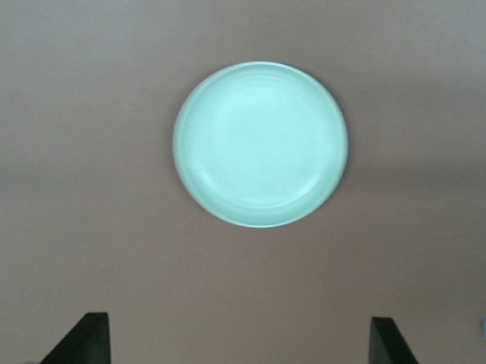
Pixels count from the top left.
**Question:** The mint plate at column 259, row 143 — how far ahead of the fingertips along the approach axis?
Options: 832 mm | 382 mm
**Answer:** 382 mm

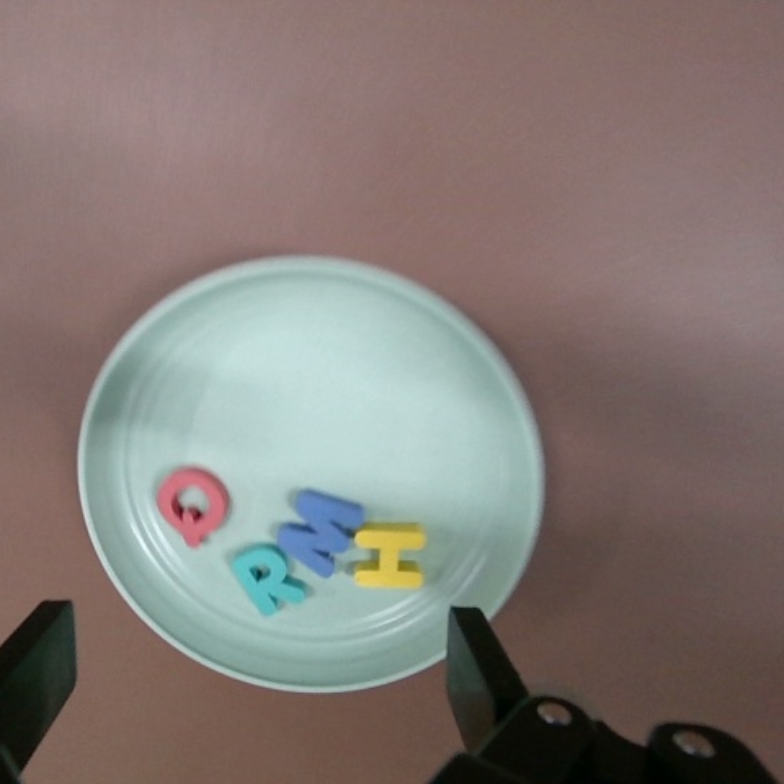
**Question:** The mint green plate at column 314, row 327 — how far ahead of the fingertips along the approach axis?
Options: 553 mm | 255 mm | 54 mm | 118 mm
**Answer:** 118 mm

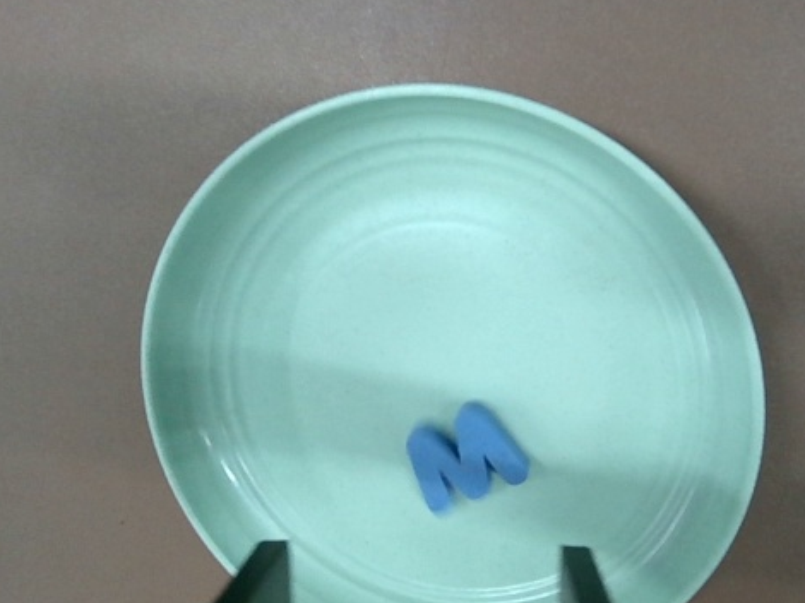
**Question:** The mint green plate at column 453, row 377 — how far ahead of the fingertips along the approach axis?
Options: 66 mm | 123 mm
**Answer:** 66 mm

